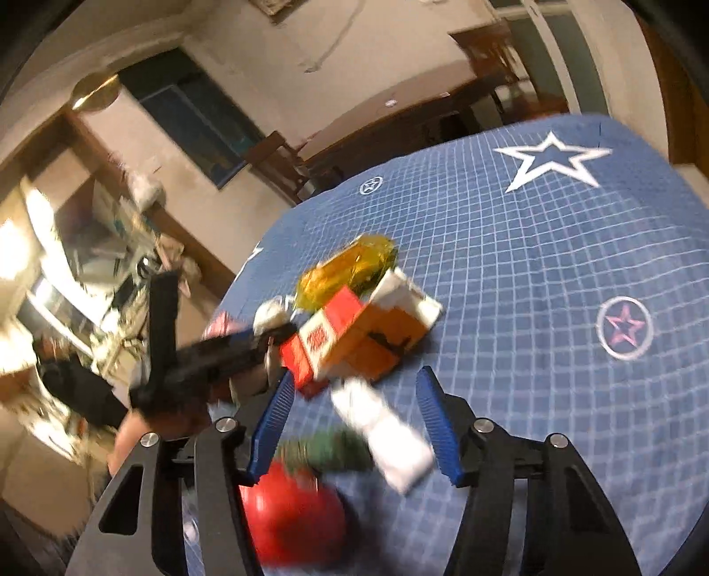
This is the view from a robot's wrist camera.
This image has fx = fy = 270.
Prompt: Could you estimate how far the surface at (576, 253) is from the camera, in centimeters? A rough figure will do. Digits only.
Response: 16

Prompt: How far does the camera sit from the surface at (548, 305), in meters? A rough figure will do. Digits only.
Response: 0.15

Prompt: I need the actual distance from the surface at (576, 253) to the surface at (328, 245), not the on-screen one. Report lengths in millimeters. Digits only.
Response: 326

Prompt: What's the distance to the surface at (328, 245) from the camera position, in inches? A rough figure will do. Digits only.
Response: 16

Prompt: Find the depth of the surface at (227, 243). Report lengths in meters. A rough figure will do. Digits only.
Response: 1.47

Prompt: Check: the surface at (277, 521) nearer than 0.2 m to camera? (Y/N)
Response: Y

